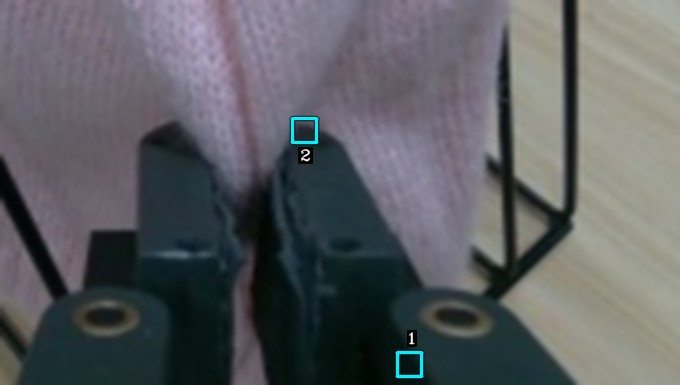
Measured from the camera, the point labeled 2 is 10.9 cm away.
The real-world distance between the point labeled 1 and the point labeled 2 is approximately 4.6 cm.
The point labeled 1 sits 7.0 cm from the camera.
